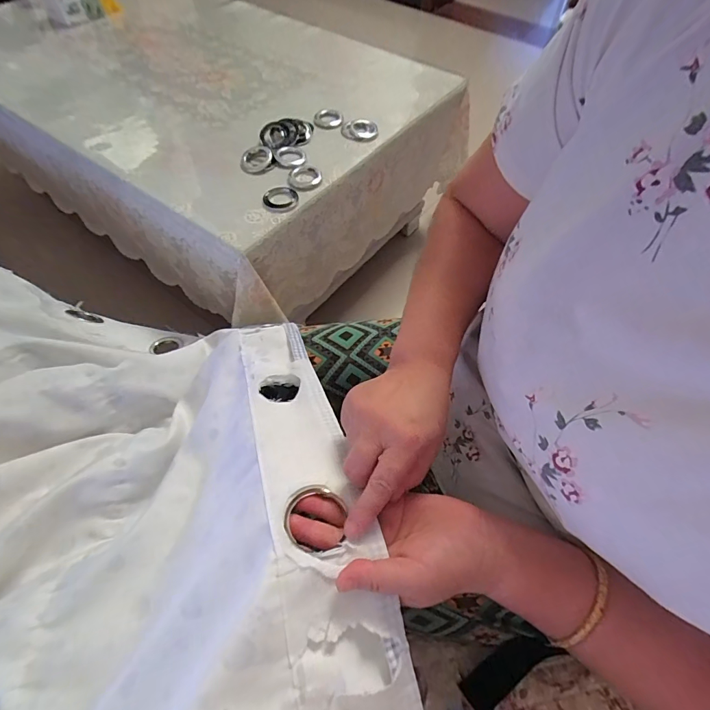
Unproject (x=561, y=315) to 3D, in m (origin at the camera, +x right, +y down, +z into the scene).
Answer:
(0.129, -0.025, 0.246)

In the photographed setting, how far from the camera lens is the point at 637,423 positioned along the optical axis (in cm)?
19.8

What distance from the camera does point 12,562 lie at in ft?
1.20

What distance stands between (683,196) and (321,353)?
1.255 feet

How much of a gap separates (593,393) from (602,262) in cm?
7.5

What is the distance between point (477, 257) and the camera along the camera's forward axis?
35.1 cm

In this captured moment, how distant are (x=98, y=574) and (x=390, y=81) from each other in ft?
3.68

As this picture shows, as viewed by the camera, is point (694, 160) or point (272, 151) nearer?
point (694, 160)

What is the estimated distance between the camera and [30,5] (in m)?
1.44

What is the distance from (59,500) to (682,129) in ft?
1.82

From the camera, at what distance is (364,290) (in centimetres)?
119.0

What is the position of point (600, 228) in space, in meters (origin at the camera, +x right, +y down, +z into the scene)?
(0.135, -0.070, 0.217)

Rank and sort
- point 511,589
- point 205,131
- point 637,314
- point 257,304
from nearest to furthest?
point 637,314, point 511,589, point 257,304, point 205,131

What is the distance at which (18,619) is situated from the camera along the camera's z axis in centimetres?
31.9

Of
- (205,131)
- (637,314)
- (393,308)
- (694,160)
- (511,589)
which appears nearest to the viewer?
(694,160)

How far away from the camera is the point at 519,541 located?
27.8 cm

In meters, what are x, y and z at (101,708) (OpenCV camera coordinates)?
(-0.169, 0.236, 0.263)

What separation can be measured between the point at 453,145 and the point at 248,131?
0.53 m

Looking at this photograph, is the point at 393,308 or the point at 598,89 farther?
the point at 393,308

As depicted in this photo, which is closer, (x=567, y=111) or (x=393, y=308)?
(x=567, y=111)

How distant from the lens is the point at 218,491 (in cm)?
37.9

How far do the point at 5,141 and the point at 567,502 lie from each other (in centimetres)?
156.8

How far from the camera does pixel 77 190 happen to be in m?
1.00
